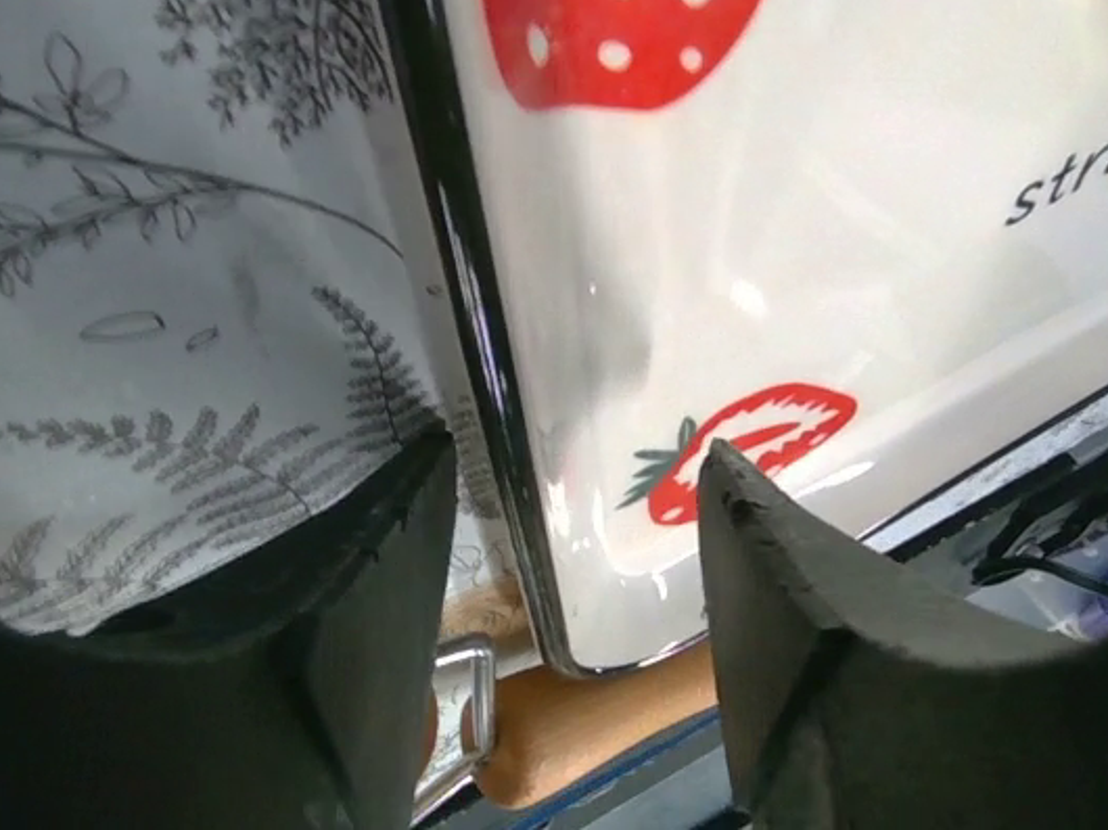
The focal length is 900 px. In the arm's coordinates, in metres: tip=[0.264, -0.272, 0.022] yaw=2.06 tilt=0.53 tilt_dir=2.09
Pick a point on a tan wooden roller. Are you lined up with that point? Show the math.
Tan wooden roller: pixel (569, 720)
Spot straight below the gripper: (555, 429)
Offset right in the picture: about -0.008 m
Offset up in the picture: about -0.091 m
Picture right, in the arm's axes = (cos(yaw), sin(yaw)) = (cos(2.06), sin(2.06)) = (-0.470, 0.883)
Picture up, in the arm's axes = (-sin(yaw), cos(yaw)) = (-0.883, -0.470)
Move = offset right * picture right + offset up * picture up = -0.008 * (-0.470, 0.883) + (-0.091) * (-0.883, -0.470) = (0.084, 0.036) m
Target = tip + move = (0.264, -0.272) + (0.084, 0.036) = (0.348, -0.236) m
Length of the move = sqrt(0.084^2 + 0.036^2) = 0.091 m
Lined up (within 0.02 m)? 0.091 >= 0.02, so no
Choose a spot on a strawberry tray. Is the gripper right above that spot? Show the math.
Strawberry tray: pixel (847, 201)
Spot straight below the gripper: (555, 429)
Offset right in the picture: about 0.060 m
Offset up in the picture: about 0.024 m
Picture right, in the arm's axes = (cos(yaw), sin(yaw)) = (cos(2.06), sin(2.06)) = (-0.470, 0.883)
Picture up, in the arm's axes = (-sin(yaw), cos(yaw)) = (-0.883, -0.470)
Move = offset right * picture right + offset up * picture up = 0.060 * (-0.470, 0.883) + 0.024 * (-0.883, -0.470) = (-0.049, 0.042) m
Target = tip + move = (0.264, -0.272) + (-0.049, 0.042) = (0.215, -0.230) m
Length of the move = sqrt((-0.049)^2 + 0.042^2) = 0.065 m
Lined up (within 0.02 m)? 0.065 >= 0.02, so no
